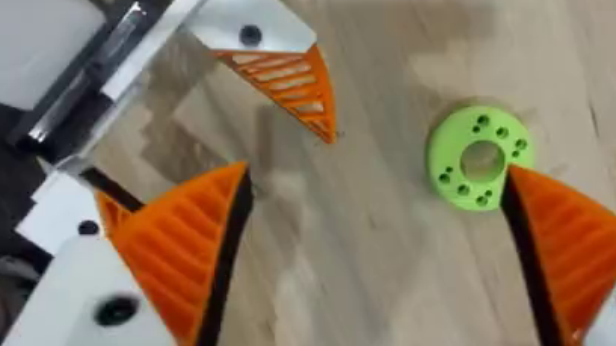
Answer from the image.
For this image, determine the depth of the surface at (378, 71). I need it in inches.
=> approximately 17.7 inches
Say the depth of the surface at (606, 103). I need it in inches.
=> approximately 17.7 inches
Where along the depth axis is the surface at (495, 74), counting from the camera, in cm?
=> approximately 44.7 centimetres
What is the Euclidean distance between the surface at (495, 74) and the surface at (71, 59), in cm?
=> approximately 32.3 centimetres
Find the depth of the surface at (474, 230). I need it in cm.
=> approximately 48.5 centimetres
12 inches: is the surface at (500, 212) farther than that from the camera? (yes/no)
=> yes
